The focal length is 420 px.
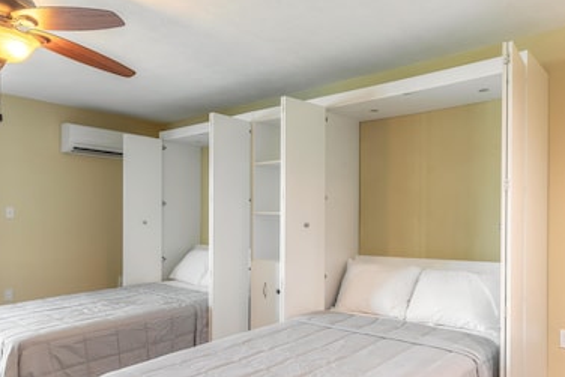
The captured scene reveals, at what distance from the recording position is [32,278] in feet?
14.9

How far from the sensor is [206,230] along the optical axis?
490 centimetres

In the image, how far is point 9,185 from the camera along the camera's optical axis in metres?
4.48

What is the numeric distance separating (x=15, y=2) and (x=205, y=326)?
2481 millimetres

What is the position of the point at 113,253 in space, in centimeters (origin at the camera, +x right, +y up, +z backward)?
(-186, -75, -508)

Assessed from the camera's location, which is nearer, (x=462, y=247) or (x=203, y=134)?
(x=462, y=247)

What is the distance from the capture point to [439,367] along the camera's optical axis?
5.68 feet

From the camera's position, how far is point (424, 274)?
2.70 metres

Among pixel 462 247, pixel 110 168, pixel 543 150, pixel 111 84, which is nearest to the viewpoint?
pixel 543 150

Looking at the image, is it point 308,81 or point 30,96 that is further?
point 30,96

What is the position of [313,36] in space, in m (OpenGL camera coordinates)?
(0.22, 0.97, -2.78)

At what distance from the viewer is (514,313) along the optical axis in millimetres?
1920

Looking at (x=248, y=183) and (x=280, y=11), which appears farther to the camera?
(x=248, y=183)

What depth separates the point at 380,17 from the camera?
2.45 meters

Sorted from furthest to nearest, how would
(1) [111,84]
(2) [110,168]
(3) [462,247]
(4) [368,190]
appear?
(2) [110,168] → (1) [111,84] → (4) [368,190] → (3) [462,247]

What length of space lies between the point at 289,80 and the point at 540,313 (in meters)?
2.61

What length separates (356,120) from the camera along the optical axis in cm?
336

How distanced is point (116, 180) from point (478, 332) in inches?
168

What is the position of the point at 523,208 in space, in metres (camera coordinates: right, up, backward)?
(1.26, -0.10, -2.04)

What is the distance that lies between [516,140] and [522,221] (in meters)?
0.42

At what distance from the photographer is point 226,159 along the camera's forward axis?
3.60 m

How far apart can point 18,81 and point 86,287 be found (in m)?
2.14

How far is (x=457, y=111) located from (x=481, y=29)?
57 cm
